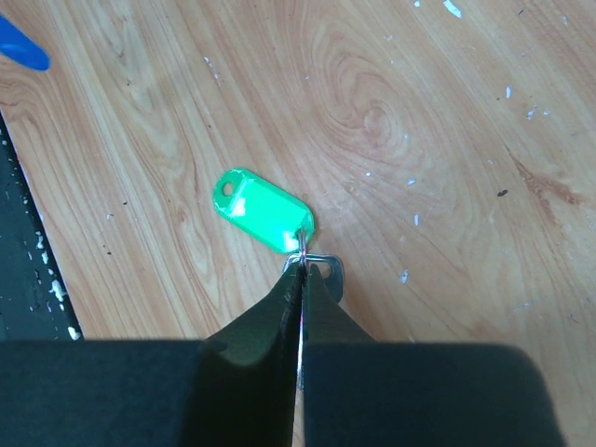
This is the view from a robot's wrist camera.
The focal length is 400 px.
Tell me if the green key would slide into a 1cm opening without touching the sides. Answer yes or no.
Answer: No
